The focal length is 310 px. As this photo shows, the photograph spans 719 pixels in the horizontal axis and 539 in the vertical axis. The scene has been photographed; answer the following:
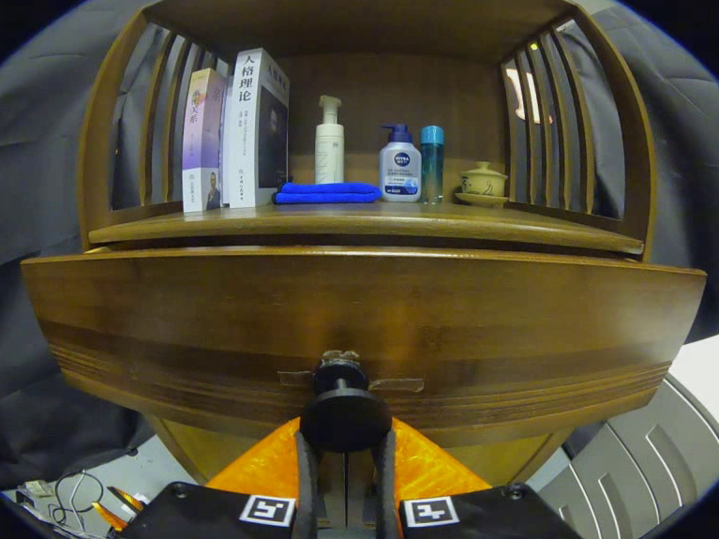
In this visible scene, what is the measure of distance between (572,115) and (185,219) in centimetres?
49.2

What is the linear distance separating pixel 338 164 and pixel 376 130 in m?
0.154

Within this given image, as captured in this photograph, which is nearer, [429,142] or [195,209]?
[195,209]

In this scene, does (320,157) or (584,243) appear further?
(320,157)

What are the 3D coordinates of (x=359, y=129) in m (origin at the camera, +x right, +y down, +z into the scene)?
(0.001, -0.306, 0.529)

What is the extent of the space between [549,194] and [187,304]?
18.52 inches

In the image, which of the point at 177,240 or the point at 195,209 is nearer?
the point at 177,240

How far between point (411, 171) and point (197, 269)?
1.280ft

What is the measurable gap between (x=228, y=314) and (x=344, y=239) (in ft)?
0.366

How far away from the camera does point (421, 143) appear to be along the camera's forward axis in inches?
17.59

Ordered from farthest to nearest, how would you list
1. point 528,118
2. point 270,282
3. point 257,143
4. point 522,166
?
point 522,166 > point 528,118 > point 257,143 > point 270,282

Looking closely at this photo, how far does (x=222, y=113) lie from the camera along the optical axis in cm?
35.1

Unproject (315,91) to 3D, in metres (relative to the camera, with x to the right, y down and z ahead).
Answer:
(-0.084, -0.408, 0.507)

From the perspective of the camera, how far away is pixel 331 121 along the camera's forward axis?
43.8 cm

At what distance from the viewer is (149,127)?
0.293m

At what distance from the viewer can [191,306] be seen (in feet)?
0.441

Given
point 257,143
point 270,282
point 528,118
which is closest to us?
point 270,282

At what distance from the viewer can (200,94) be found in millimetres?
307

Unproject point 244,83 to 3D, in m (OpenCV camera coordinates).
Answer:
(-0.149, -0.288, 0.314)

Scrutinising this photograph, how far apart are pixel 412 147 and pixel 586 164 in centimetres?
25.8

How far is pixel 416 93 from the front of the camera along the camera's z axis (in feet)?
1.650

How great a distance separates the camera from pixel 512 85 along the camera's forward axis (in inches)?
17.46

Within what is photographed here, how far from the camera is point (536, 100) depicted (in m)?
0.365
